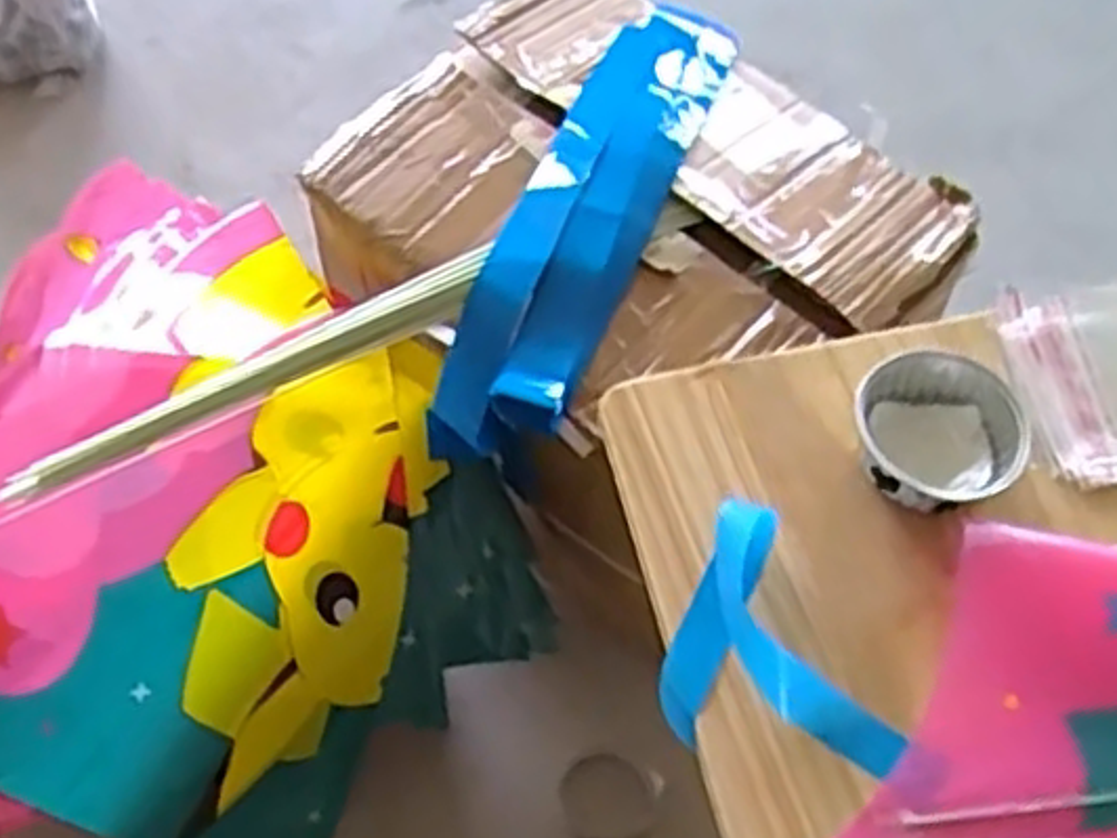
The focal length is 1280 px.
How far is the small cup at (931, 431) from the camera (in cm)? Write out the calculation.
Endpoints: (857, 430), (1029, 430)
Real size ≈ 8.6 cm
Size in pixels = 1029 - 857 = 172 px
Distance from the camera = focal length · real size / size in pixels = 1280 · 8.6 / 172 = 64.0 cm
